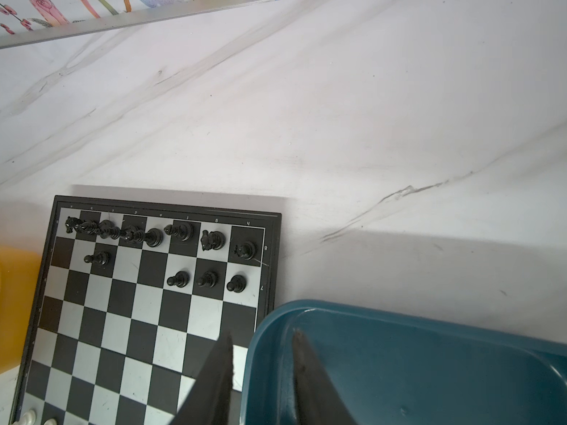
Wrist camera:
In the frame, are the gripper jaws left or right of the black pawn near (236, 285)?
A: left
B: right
B

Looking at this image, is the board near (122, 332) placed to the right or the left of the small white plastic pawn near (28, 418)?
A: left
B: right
B

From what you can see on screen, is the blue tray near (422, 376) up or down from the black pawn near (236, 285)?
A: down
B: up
A

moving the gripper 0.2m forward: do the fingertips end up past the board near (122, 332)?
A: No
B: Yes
B

